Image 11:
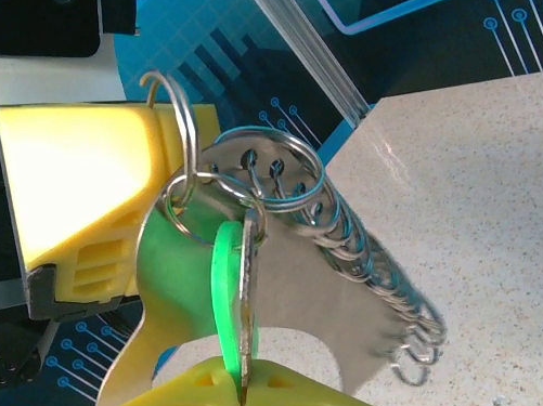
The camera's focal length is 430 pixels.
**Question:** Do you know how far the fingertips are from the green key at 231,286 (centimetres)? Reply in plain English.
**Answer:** 3.0 centimeters in a straight line.

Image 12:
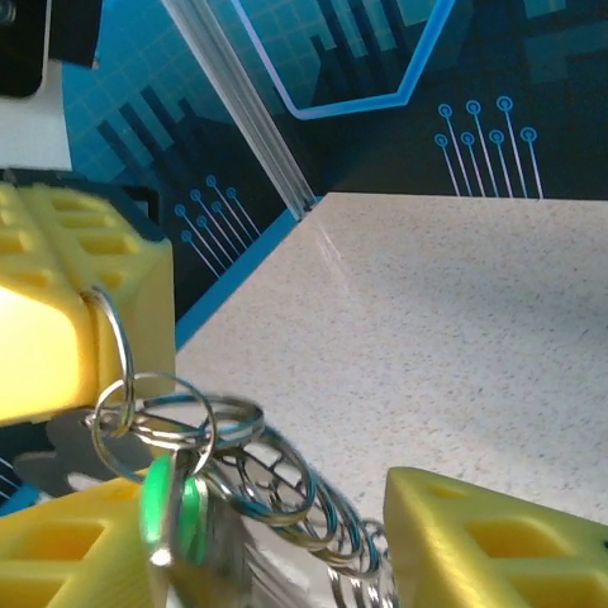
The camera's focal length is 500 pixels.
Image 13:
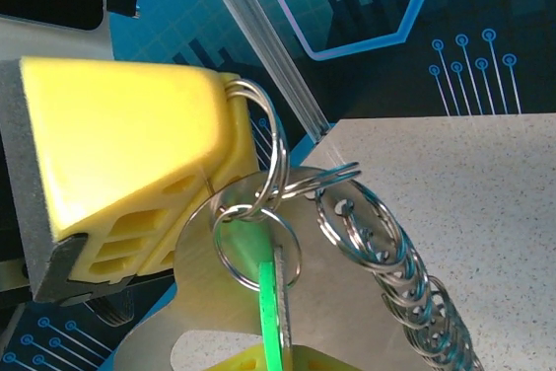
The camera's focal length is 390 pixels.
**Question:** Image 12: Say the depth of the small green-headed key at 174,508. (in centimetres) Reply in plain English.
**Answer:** Maybe 7.9 centimeters.

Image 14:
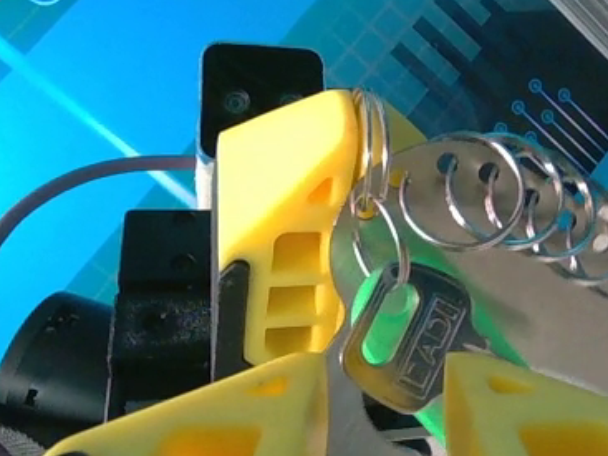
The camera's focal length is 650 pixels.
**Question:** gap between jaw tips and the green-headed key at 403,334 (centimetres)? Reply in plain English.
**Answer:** 2.0 centimeters, roughly.

